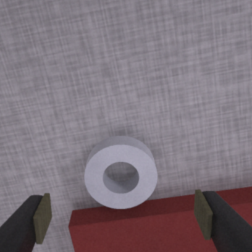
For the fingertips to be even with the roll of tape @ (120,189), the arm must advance 0.111 meters.
